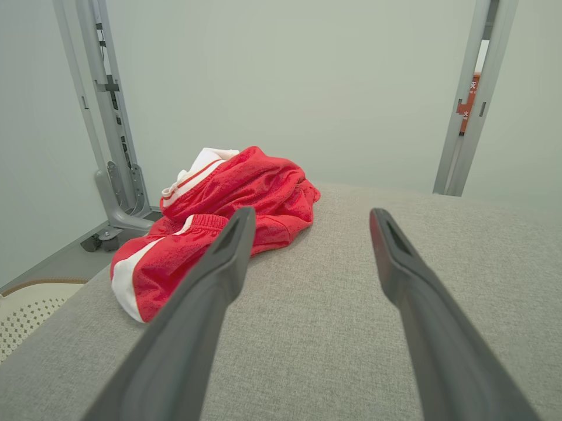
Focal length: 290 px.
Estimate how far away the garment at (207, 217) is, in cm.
33.9
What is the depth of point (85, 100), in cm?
79.2
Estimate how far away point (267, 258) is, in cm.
33.4
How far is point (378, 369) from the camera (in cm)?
22.4
